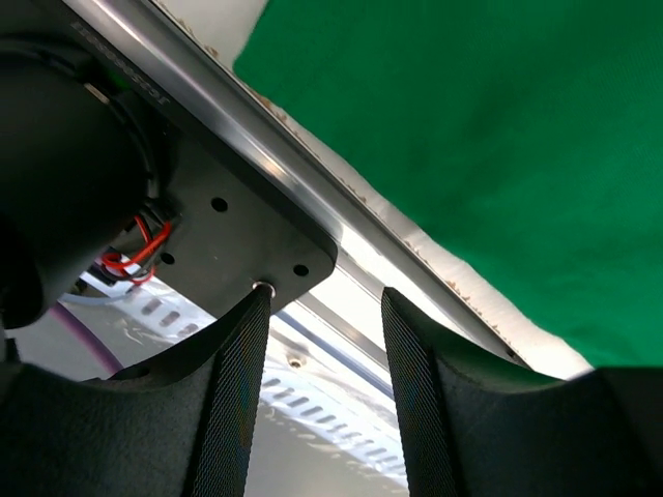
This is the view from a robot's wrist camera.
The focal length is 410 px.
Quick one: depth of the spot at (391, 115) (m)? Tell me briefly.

Maybe 0.126 m.

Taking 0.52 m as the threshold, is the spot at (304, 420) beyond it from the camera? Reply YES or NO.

NO

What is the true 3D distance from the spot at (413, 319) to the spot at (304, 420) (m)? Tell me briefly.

0.167 m

